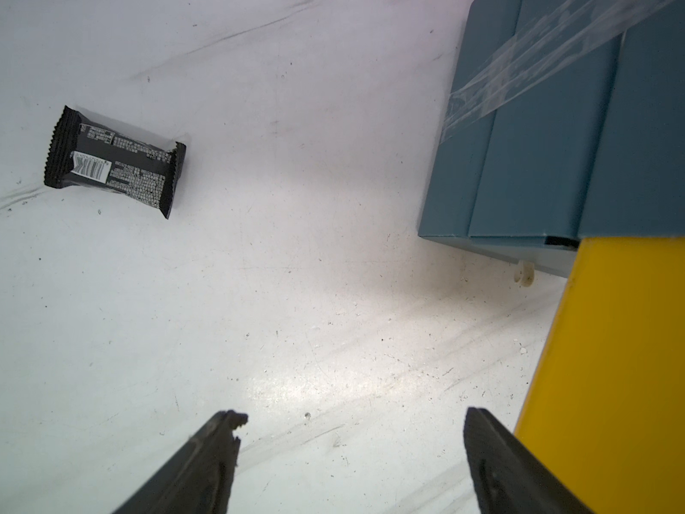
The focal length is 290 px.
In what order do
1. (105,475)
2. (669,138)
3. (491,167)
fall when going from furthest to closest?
1. (105,475)
2. (491,167)
3. (669,138)

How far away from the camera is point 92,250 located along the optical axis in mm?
212

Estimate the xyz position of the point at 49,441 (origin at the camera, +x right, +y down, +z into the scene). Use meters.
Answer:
(-0.222, 0.130, 0.215)

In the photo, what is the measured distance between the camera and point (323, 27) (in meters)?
0.238

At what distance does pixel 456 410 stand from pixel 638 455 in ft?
0.715

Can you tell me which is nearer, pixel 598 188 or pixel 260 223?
pixel 598 188

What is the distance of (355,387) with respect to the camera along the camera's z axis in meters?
0.268

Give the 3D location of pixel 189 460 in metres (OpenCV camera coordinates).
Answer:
(-0.038, 0.047, 0.071)

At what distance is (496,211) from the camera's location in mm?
171

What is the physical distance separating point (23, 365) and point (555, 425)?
33.2cm

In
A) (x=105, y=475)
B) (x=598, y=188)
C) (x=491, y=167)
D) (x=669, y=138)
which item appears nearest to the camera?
(x=669, y=138)

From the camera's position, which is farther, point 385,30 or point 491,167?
point 385,30

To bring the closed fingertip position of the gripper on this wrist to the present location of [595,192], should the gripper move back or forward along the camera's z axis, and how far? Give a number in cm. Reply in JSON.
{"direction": "forward", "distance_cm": 2.6}

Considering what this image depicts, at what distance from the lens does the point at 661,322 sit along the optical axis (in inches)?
3.83

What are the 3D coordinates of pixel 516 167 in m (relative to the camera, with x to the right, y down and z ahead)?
(0.098, -0.047, 0.163)

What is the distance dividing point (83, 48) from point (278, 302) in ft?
0.724

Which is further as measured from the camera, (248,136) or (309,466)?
(309,466)

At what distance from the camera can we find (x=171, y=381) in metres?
0.231

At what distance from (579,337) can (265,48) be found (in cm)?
26.8

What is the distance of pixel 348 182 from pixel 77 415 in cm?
27.3

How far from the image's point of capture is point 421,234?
10.07 inches

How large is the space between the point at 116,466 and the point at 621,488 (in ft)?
1.031

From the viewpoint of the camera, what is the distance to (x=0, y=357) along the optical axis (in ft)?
0.668

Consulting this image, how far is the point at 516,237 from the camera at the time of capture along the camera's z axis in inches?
6.10

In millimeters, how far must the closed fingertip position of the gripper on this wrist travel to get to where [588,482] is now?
95

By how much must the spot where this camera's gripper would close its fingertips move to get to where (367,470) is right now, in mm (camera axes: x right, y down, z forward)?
(25, 143, 183)

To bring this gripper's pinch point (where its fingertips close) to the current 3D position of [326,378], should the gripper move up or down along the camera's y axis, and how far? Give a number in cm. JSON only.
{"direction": "down", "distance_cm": 5.2}
